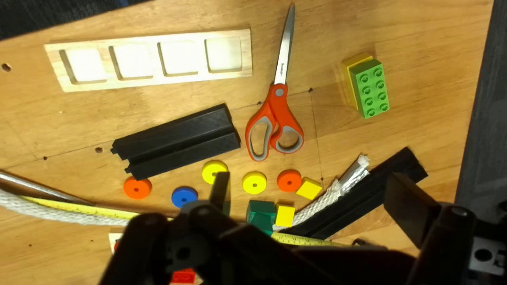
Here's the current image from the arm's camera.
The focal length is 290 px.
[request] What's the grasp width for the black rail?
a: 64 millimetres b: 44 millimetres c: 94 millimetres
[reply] a
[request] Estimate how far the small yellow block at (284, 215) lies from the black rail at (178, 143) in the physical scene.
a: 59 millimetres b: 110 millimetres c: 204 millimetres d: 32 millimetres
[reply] c
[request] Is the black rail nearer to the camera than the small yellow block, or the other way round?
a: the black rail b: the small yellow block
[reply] a
